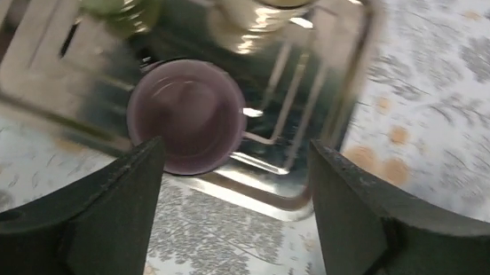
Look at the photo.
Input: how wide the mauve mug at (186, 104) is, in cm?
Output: 8.6
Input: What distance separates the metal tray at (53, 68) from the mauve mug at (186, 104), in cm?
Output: 15.1
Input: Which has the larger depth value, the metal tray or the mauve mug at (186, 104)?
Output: metal tray
